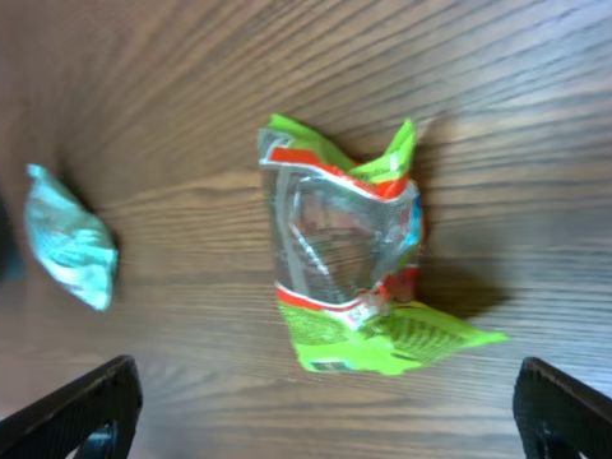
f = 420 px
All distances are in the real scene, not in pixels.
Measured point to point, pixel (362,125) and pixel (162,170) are 179 mm apart.
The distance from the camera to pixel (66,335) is 519 mm.
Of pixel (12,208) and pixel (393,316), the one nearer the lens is pixel (393,316).
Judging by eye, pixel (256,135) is 270 mm from the camera.
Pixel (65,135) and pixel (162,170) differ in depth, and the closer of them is pixel (162,170).
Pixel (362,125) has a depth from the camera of 227 mm.
